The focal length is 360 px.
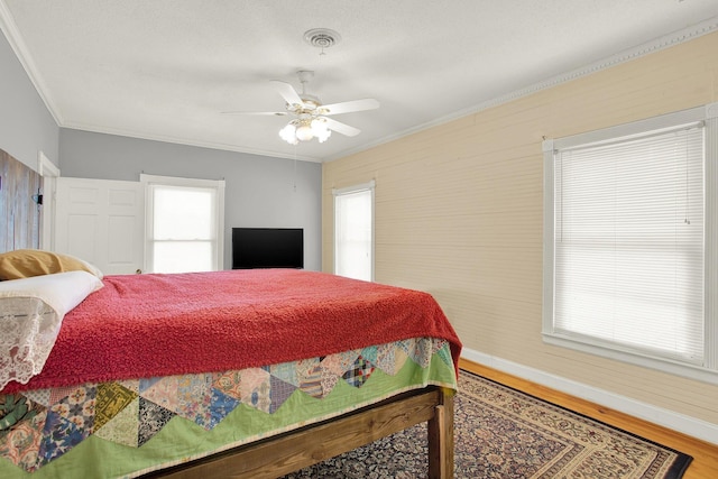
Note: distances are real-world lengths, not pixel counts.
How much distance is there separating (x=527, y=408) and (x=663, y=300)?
1.23m

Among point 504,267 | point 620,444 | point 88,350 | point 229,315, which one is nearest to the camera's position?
point 88,350

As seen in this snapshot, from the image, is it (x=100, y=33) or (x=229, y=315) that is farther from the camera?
(x=100, y=33)

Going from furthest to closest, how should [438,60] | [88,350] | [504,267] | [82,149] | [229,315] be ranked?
[82,149] > [504,267] > [438,60] > [229,315] > [88,350]

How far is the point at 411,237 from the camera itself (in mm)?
4617

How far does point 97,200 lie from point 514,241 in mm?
4732

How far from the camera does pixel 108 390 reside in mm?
1156

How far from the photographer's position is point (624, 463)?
6.84ft

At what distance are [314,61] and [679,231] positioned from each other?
2.88m

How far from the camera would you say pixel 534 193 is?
130 inches

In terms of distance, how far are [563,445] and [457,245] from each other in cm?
214

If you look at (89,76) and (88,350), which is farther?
(89,76)

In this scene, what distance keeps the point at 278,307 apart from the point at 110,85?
310 centimetres

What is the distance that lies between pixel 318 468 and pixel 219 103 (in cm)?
339

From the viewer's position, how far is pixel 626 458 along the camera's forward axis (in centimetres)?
214

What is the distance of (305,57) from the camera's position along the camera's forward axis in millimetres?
2795

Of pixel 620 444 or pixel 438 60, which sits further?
pixel 438 60

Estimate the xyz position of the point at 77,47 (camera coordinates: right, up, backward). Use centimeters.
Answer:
(-205, 140, -266)

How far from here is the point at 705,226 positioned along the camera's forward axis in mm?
2344

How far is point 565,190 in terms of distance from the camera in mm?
3096

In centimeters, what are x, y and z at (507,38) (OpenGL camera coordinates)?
(104, 140, -254)

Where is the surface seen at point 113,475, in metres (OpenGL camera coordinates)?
(-0.77, -0.74, -1.15)

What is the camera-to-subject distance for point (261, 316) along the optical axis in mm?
1461
